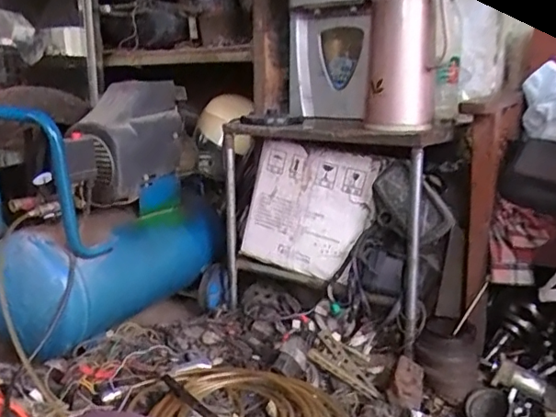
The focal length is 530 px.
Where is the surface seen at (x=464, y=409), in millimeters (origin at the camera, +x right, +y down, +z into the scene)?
(364, 392, 1051)

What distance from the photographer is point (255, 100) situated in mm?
1570

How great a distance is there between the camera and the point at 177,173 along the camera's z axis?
1.420 m

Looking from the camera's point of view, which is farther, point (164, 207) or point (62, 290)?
point (164, 207)

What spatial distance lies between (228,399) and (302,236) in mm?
443

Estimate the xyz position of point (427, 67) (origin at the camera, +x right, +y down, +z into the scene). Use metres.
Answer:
(0.335, -0.316, 1.202)

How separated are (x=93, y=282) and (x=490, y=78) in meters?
1.204

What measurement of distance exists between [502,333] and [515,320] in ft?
0.182

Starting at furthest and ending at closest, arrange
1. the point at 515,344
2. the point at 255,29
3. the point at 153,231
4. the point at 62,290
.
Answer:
the point at 255,29
the point at 153,231
the point at 515,344
the point at 62,290

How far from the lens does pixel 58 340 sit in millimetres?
1104

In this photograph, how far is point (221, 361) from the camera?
1.146 metres

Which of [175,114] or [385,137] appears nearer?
[385,137]

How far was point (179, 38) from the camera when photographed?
1.713 meters

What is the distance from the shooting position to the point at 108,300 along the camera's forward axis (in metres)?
1.202

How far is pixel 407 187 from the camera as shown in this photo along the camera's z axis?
114.0cm

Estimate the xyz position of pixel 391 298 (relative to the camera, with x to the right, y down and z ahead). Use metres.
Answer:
(0.251, 0.199, 1.193)

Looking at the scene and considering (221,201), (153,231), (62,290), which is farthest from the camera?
(221,201)

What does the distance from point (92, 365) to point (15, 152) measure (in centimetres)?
72.2

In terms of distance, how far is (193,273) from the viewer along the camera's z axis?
1492 mm

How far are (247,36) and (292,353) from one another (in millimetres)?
957

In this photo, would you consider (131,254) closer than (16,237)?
No

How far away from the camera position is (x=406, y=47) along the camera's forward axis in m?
1.230

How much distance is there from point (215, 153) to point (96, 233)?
674 mm
